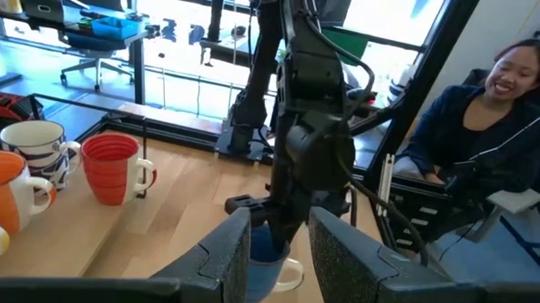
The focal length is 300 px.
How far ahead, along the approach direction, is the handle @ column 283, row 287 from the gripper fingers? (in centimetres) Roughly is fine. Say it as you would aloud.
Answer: Twenty-nine centimetres
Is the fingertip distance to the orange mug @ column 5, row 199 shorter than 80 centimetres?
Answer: Yes
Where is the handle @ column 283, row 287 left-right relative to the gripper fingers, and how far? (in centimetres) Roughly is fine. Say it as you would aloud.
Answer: Right: four centimetres
